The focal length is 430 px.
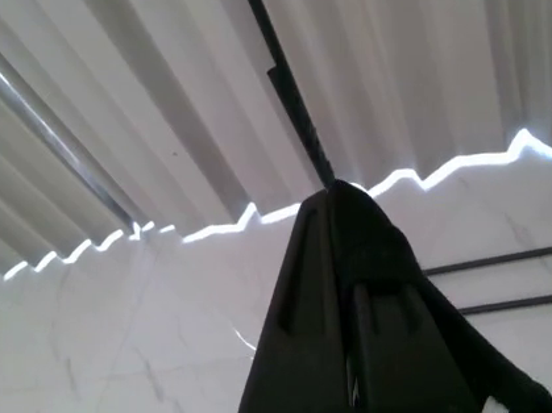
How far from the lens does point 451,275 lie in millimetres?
1151

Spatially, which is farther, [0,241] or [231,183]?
[0,241]

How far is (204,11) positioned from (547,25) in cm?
93.4

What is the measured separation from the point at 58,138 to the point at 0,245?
2.367ft

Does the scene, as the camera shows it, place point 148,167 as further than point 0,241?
No

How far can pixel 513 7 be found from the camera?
3.649 ft

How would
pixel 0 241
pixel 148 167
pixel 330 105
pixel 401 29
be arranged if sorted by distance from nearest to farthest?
pixel 401 29
pixel 330 105
pixel 148 167
pixel 0 241

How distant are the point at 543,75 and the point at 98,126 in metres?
1.444

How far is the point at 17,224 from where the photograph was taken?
191.0 centimetres

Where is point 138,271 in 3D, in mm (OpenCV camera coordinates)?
(-547, 265, 1738)

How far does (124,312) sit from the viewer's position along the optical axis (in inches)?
63.48

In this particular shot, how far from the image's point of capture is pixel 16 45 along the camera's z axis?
1390 mm

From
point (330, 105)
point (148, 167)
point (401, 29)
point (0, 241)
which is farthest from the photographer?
point (0, 241)

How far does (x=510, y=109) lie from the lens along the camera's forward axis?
1.309m

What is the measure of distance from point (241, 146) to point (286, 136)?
7.02 inches

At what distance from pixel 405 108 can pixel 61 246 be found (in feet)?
5.290

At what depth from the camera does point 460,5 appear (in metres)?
1.120

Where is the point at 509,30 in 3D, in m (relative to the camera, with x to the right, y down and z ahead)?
(0.645, -0.486, 1.152)

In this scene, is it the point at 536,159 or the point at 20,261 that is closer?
the point at 536,159

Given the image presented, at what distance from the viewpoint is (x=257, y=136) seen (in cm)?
148.2

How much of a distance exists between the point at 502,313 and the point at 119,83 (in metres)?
1.300

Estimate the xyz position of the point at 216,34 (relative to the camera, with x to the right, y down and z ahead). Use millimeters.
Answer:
(-169, -496, 1251)

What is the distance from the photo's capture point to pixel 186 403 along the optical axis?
1235mm
